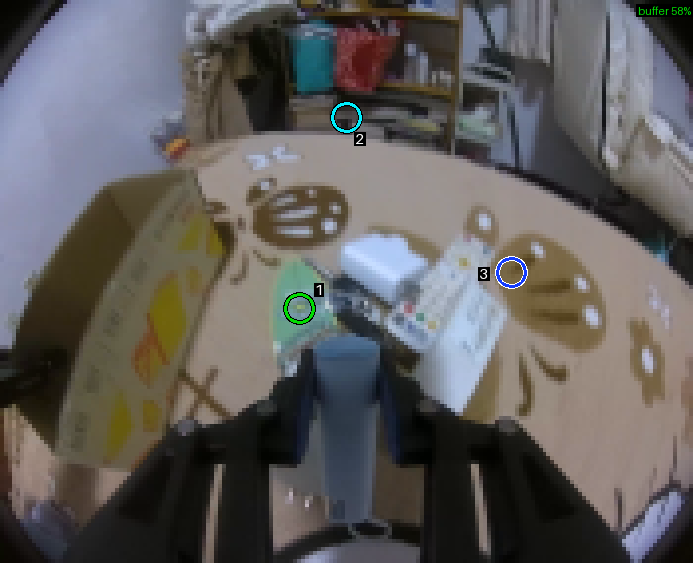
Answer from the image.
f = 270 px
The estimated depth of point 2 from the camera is ninety-four centimetres.
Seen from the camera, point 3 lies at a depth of twenty-four centimetres.
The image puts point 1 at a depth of twenty-two centimetres.
